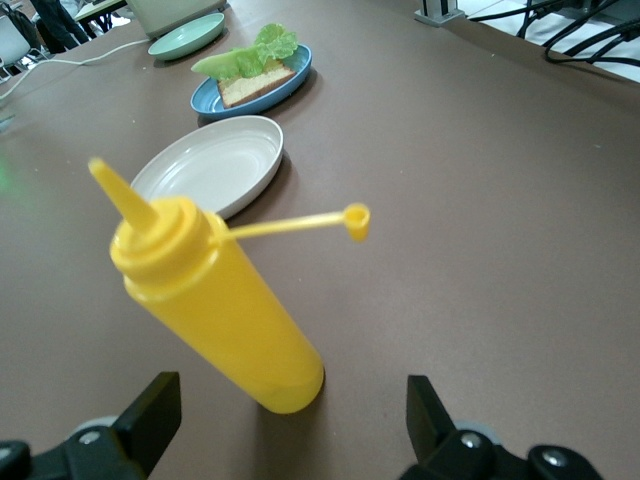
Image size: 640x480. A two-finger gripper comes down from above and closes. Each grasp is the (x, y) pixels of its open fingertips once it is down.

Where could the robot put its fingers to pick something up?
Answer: [[124, 306], [190, 165]]

